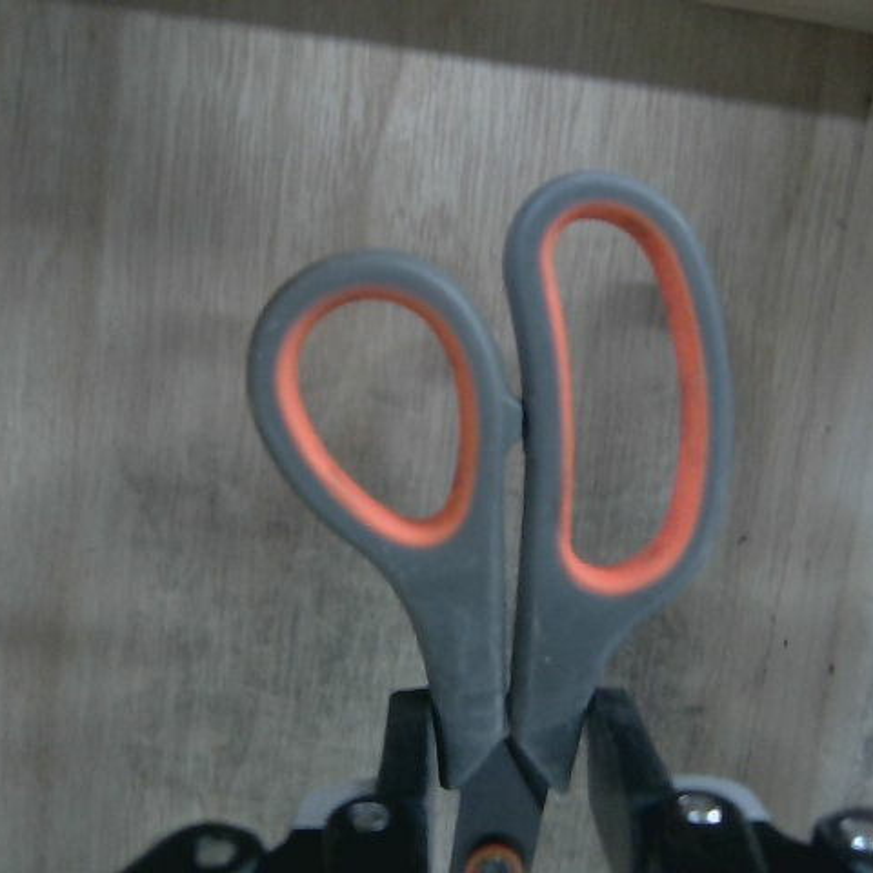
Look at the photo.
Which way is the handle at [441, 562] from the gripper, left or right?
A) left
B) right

A

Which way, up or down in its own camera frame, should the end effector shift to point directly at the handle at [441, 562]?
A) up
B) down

A

